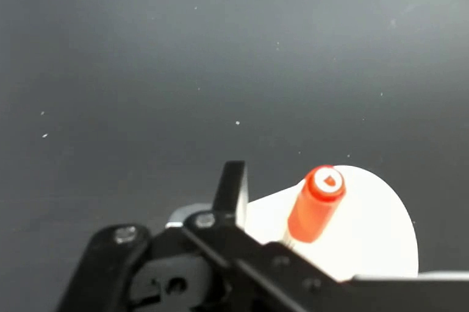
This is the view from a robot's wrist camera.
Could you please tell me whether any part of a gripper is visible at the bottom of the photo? Yes, black gripper parts are visible at the bottom of the photo.
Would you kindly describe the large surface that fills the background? It is a dark, smooth surface with a few small pale specks on it.
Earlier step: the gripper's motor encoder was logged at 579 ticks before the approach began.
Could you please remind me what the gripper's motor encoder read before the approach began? The gripper's motor encoder read 579 ticks.
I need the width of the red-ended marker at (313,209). 1.7 cm
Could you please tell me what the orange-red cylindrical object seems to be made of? Plastic, it seems
